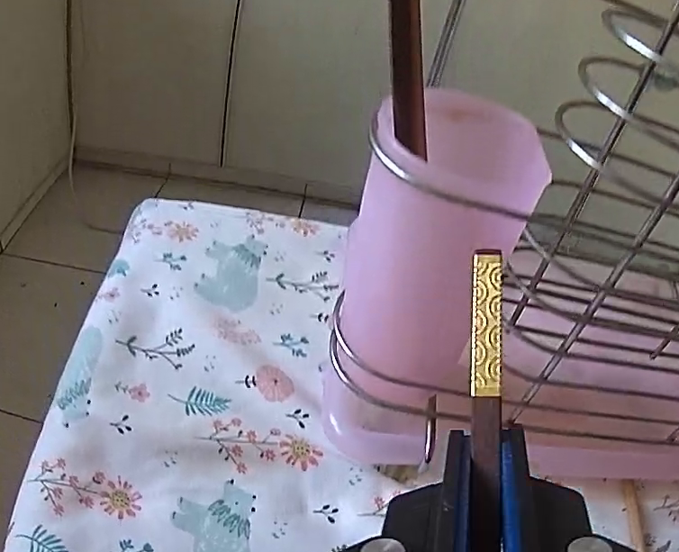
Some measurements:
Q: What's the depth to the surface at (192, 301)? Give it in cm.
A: It's 32.1 cm away.
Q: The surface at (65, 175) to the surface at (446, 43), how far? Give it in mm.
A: I get 899 mm.
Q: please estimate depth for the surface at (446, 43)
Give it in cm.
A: Close to 96.3 cm.
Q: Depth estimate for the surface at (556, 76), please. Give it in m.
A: Estimated at 0.976 m.
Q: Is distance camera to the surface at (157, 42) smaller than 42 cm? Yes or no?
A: no
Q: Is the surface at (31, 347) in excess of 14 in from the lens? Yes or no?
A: yes
